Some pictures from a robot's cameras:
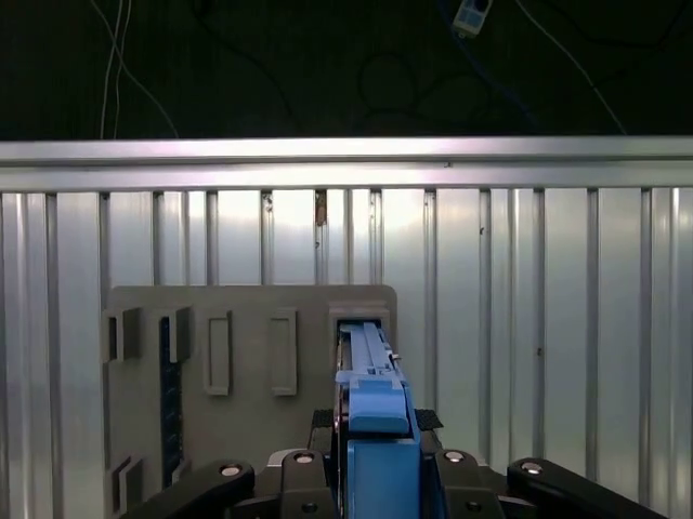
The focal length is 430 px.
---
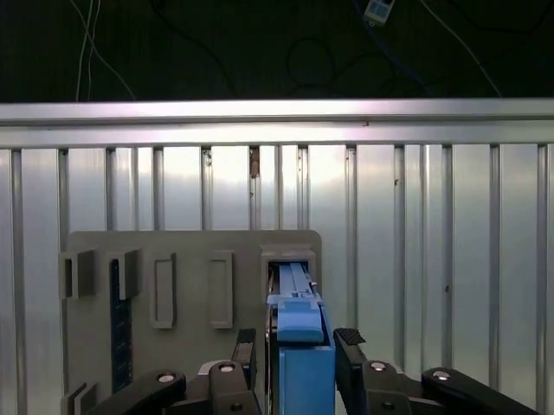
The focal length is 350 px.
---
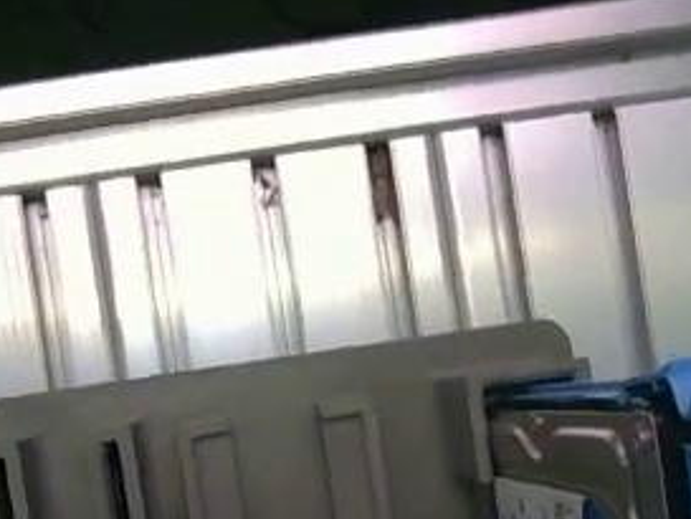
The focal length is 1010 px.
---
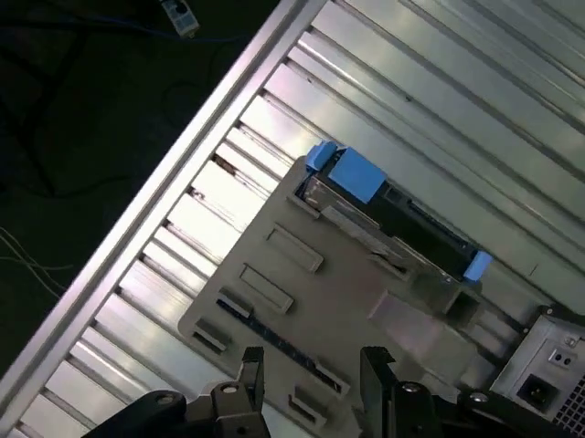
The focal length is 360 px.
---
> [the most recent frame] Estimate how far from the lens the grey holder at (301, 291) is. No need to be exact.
Seen from the camera, the grey holder at (301, 291) lies at a depth of 34 cm.
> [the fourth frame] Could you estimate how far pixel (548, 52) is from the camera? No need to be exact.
Looking through the camera, pixel (548, 52) is about 36 cm away.
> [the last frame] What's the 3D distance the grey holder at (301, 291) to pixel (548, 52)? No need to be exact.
The estimated distance from pixel (548, 52) to the grey holder at (301, 291) is 34 cm.
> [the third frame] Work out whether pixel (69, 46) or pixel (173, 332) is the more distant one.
Of pixel (69, 46) and pixel (173, 332), the camera is farther from pixel (69, 46).
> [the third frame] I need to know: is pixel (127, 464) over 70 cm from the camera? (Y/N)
N.
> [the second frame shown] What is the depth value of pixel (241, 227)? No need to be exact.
Along the camera's viewing axis, pixel (241, 227) is 28 cm out.
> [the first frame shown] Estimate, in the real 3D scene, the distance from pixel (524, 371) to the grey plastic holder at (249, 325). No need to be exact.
The distance separating pixel (524, 371) and the grey plastic holder at (249, 325) is roughly 20 cm.
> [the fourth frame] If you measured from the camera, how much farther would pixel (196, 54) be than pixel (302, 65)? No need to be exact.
Taking pixel (302, 65) as the reference, pixel (196, 54) is farther away by 84 cm.
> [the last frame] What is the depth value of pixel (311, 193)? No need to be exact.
In camera coordinates, pixel (311, 193) has a depth of 25 cm.
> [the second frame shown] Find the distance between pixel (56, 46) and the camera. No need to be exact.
Looking through the camera, pixel (56, 46) is about 113 cm away.
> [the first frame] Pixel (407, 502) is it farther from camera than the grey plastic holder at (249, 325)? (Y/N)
N.
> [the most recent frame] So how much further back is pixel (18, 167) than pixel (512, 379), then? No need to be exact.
The front-to-back separation from pixel (512, 379) back to pixel (18, 167) is 85 cm.
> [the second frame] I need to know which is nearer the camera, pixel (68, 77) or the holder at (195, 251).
Of pixel (68, 77) and the holder at (195, 251), the lower depth value goes to the holder at (195, 251).
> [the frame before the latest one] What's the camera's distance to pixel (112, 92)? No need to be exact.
From where the picture was taken, pixel (112, 92) is about 35 cm away.
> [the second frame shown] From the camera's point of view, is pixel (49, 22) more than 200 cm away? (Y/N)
N.
